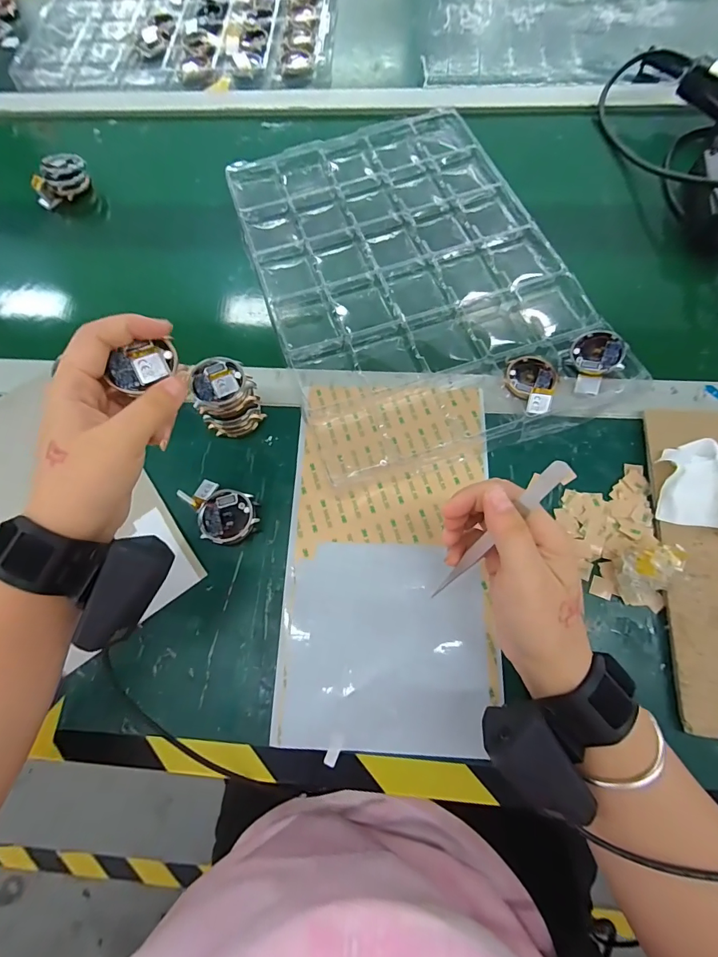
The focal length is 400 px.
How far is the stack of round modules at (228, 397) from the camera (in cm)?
35.3
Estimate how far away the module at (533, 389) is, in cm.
36.8
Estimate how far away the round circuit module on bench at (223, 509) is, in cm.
34.4
